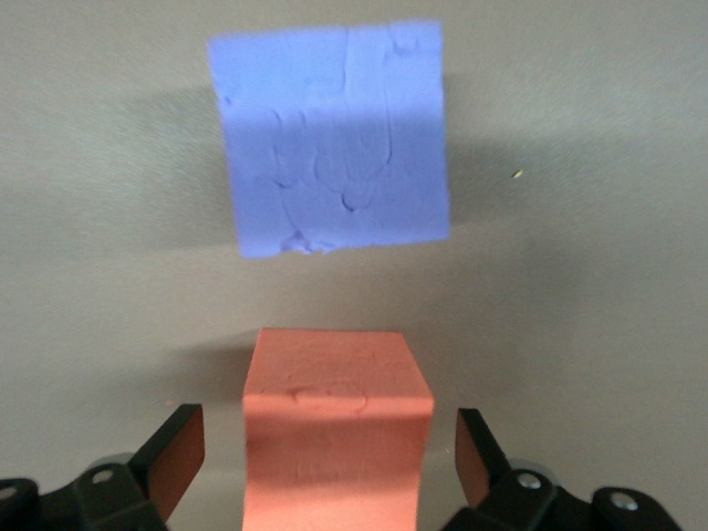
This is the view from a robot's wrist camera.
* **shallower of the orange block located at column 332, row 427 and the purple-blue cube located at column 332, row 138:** The purple-blue cube.
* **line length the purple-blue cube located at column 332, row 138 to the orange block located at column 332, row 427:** 0.089 meters.
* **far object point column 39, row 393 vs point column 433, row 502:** Point column 433, row 502.
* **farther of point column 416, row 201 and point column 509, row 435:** Point column 509, row 435.
